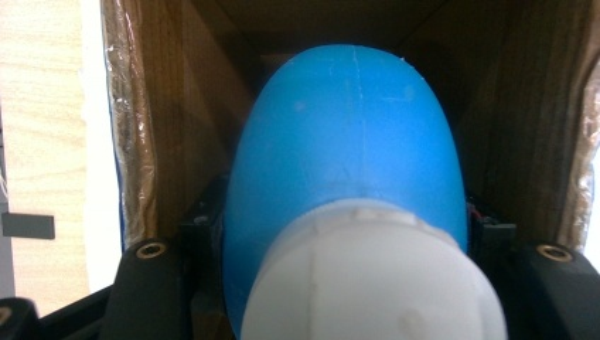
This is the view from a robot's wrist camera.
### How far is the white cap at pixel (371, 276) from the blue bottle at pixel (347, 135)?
3.4 cm

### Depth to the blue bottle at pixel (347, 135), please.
7.3 cm

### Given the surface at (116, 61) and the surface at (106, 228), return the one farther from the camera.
the surface at (106, 228)

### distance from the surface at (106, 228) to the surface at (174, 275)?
23.2 cm

